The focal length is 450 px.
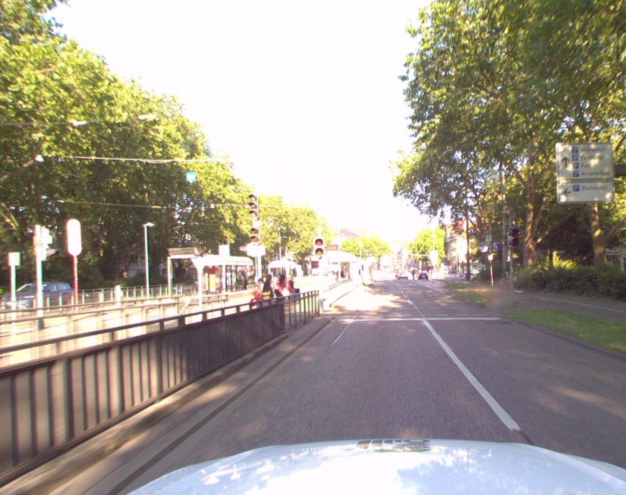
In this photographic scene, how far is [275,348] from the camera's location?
9.52 m

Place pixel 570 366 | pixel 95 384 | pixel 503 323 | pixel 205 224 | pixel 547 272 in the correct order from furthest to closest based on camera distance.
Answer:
pixel 205 224 > pixel 547 272 > pixel 503 323 > pixel 570 366 > pixel 95 384

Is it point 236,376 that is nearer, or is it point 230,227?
point 236,376

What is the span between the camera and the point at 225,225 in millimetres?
58691

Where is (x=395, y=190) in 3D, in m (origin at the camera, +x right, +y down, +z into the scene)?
(7.19, -4.76, 37.69)

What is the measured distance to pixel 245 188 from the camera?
73.0m

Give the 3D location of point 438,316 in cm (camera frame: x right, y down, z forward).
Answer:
(458, 245, 1563)

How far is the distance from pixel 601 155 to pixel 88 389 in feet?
48.9

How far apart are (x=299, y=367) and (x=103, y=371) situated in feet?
12.6

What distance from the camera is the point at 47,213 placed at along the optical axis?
41521 mm

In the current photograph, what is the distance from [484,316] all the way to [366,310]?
526cm

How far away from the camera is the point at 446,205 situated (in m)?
46.5

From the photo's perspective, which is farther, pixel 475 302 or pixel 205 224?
pixel 205 224

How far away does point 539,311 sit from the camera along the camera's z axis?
14254 millimetres

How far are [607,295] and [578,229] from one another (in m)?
28.8

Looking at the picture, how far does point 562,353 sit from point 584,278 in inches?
568

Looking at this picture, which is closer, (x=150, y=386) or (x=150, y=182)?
(x=150, y=386)

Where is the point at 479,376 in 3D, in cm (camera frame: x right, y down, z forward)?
(251, 192, 636)

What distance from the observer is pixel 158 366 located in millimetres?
5300

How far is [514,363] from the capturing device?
7.09m

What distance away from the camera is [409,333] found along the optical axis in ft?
37.4

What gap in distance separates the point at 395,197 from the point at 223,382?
1294 inches

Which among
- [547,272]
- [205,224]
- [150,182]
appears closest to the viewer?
[547,272]
